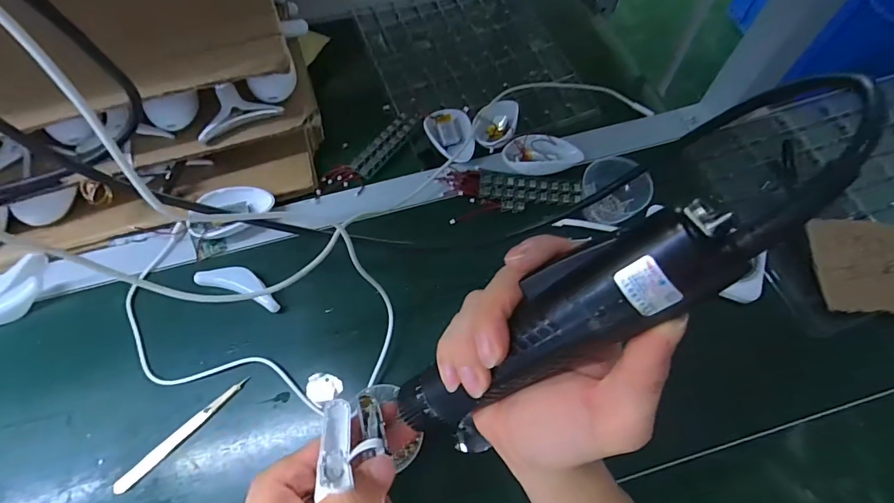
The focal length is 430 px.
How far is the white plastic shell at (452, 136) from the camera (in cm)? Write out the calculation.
Opposite edges: (453, 108), (453, 162)
True span parallel to the image plane ≈ 6.2 cm
Apparent span = 162 − 108 = 54 px
Distance = focal length × true span ÷ apparent span = 430 × 6.2 ÷ 54 = 49.4 cm
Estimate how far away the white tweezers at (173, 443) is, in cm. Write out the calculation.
Opposite edges: (113, 493), (247, 378)
True span parallel to the image plane ≈ 15.4 cm
Apparent span = √((247 − 113)² + (493 − 378)²) = 177 px
Distance = focal length × true span ÷ apparent span = 430 × 15.4 ÷ 177 = 37.4 cm
